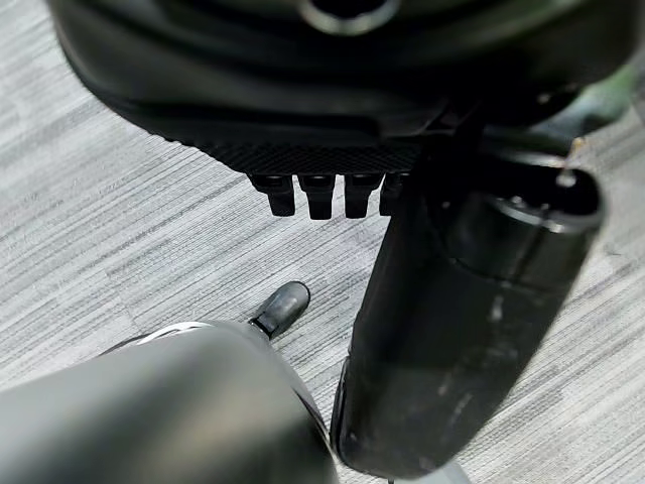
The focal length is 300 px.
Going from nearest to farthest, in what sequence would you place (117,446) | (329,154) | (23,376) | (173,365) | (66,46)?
(66,46)
(329,154)
(117,446)
(173,365)
(23,376)

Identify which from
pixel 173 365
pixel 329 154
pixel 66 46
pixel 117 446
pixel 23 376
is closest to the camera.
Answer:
pixel 66 46

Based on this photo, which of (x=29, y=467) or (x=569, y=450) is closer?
(x=29, y=467)

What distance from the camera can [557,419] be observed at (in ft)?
1.926

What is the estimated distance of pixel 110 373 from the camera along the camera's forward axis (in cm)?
13.5

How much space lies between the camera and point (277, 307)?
22.47 inches

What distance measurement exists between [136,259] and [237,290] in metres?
0.203

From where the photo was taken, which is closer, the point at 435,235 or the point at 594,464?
the point at 435,235

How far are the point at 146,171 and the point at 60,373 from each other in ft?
1.884

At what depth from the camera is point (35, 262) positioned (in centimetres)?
58.6

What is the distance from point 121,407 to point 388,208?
129mm

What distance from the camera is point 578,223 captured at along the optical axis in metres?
0.042

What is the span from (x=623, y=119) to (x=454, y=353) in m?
0.851

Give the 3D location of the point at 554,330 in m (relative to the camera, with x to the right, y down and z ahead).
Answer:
(0.426, 0.151, 0.598)

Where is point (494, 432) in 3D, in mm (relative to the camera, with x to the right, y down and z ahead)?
(300, 341, 583)

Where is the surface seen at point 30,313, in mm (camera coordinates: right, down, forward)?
(-584, 115, 580)

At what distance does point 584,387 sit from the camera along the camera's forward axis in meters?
0.592

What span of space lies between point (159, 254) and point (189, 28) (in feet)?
2.100

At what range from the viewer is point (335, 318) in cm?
59.3

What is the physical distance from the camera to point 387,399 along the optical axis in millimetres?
72

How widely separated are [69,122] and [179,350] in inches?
27.81

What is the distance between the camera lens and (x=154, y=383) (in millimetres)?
134

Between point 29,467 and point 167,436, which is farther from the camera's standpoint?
point 167,436
